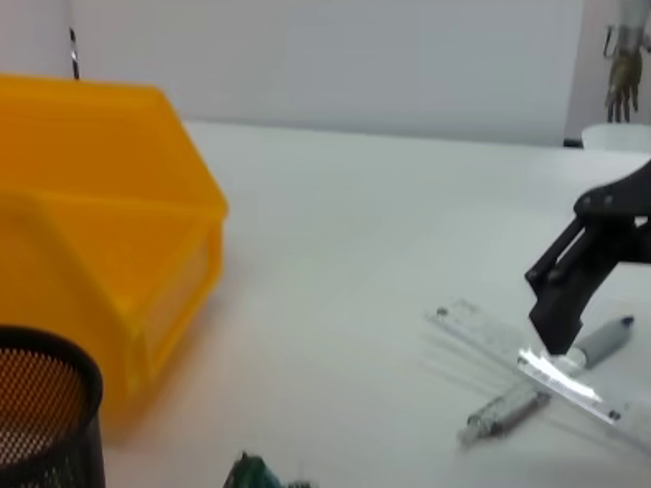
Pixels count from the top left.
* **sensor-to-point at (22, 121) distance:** 523 millimeters
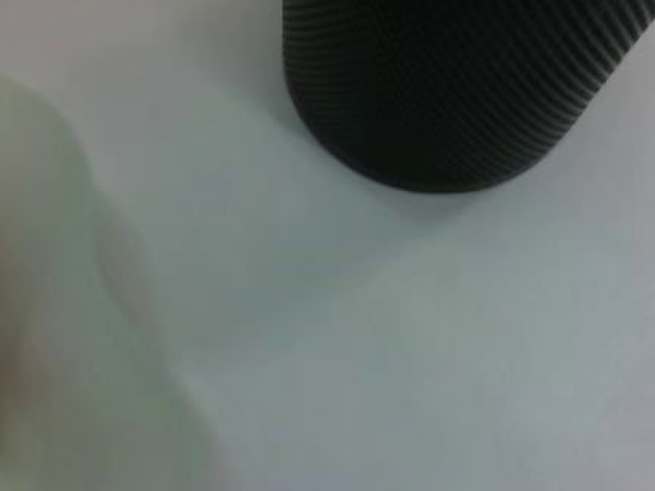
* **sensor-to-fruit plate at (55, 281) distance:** 190 millimeters
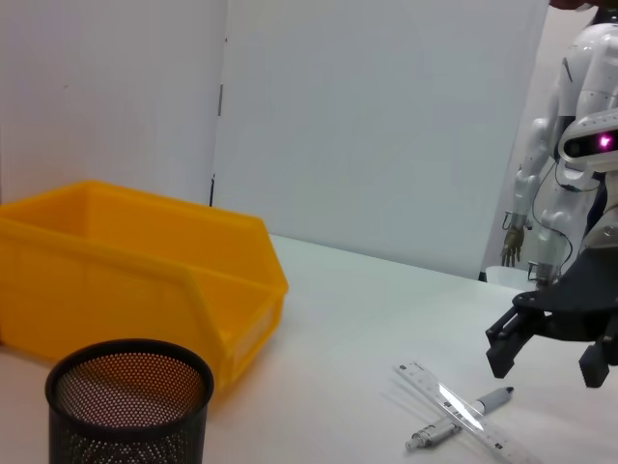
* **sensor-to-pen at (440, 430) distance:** 460 millimeters
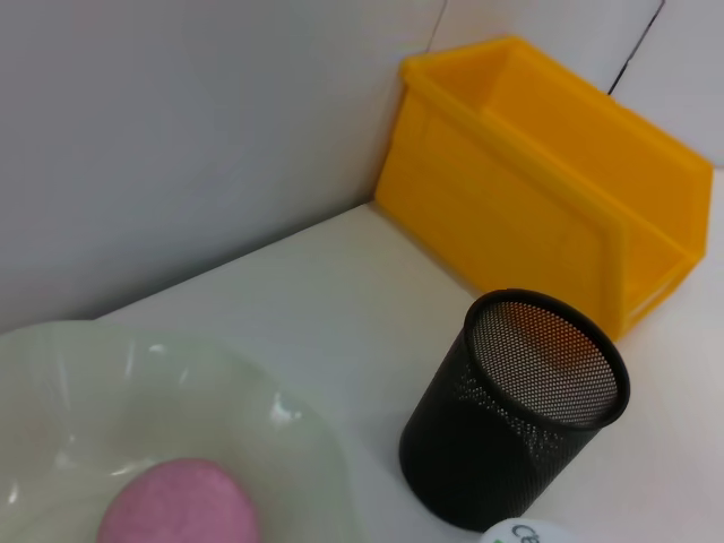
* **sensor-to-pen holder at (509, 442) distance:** 317 millimeters
